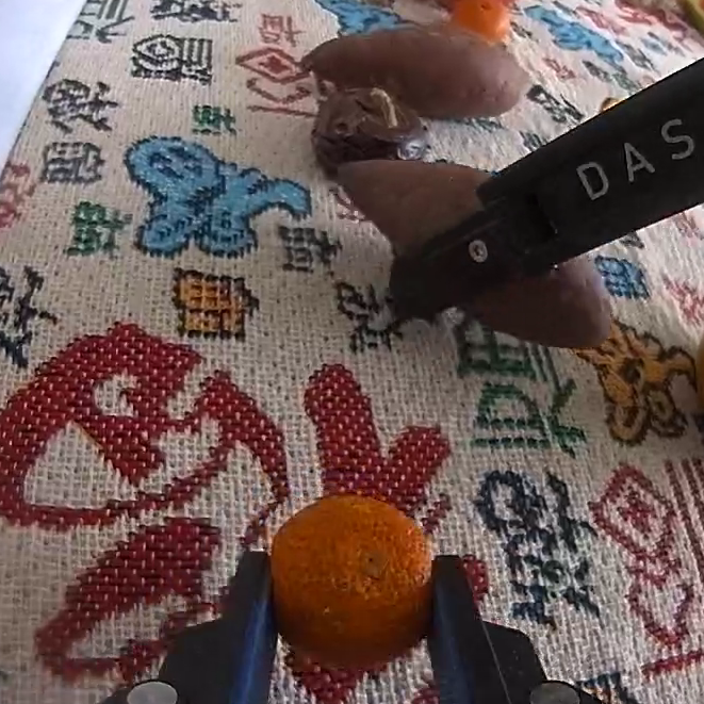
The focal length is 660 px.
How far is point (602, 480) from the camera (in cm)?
18.0
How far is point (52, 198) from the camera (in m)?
0.18
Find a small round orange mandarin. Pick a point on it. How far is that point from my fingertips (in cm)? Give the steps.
Where the fingertips would meet: pixel (345, 576), depth ~ 13.1 cm
Small round orange mandarin: pixel (350, 592), depth ~ 10.2 cm
Ahead = object depth - fingertip depth = 10.2 - 13.1 = -2.9 cm
Right of the fingertips ~ 0.1 cm
Down from the fingertips ~ -0.5 cm
Straight-line distance = sqrt(ahead**2 + right**2 + down**2) = sqrt((-2.9)**2 + 0.1**2 + (-0.5)**2) = 2.9 cm
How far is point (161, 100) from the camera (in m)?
0.22
